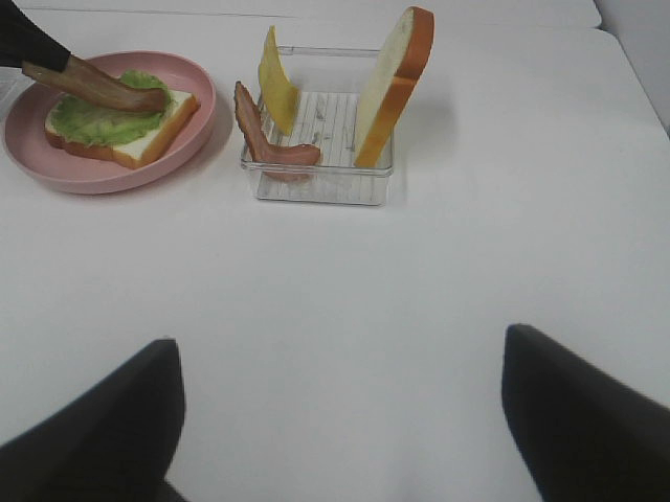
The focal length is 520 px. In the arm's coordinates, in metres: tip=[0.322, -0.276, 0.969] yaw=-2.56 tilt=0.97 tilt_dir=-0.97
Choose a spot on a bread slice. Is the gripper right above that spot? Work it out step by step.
Bread slice: at (405, 49)
Going straight down, the gripper lands: below the picture
Error right in the picture ≈ 0.060 m
Error up in the picture ≈ 0.319 m
Picture right, in the arm's axes = (cos(yaw), sin(yaw)) = (cos(-2.56), sin(-2.56)) = (-0.836, -0.549)
Picture up, in the arm's axes = (-sin(yaw), cos(yaw)) = (0.549, -0.836)
Move = error right × picture right + error up × picture up = 0.060 × (-0.836, -0.549) + 0.319 × (0.549, -0.836) = (0.125, -0.300) m
Target = tip + move = (0.322, -0.276) + (0.125, -0.300) = (0.447, -0.576) m
Length of the move = √(0.125² + (-0.300)²) = 0.325 m
Lined up (within 0.02 m)? 0.325 ≥ 0.02, so no
